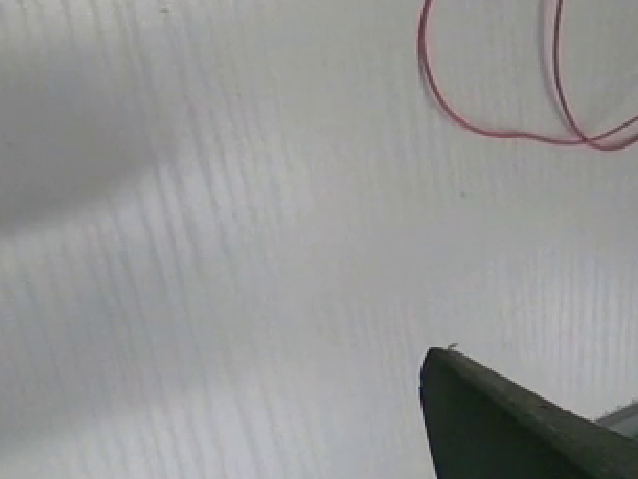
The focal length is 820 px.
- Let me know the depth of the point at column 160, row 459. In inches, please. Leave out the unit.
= 9.0
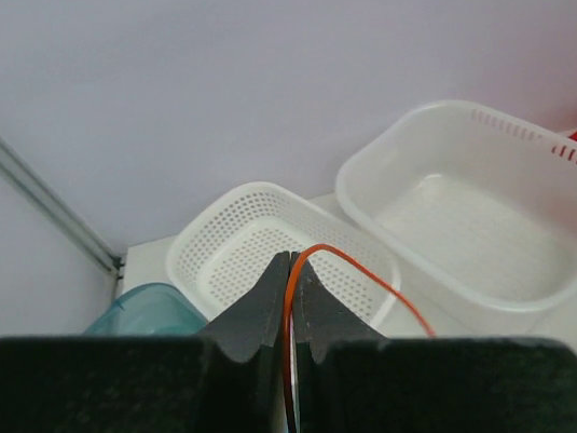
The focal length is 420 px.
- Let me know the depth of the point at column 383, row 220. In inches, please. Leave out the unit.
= 29.1
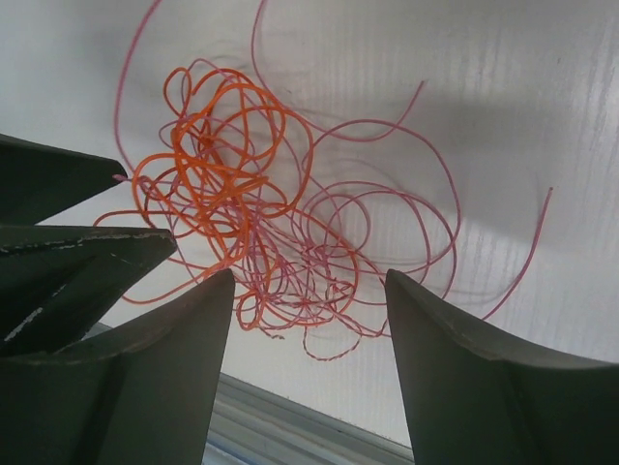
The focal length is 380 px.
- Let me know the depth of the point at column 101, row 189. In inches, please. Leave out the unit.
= 8.7
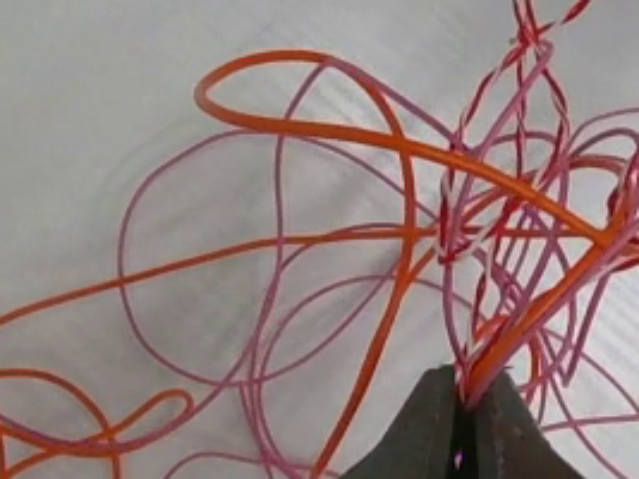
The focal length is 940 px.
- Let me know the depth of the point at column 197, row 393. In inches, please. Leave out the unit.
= 10.0
